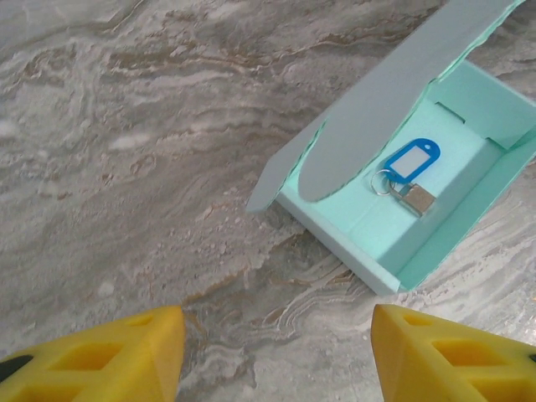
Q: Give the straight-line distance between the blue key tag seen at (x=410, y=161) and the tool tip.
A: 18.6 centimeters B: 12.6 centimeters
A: A
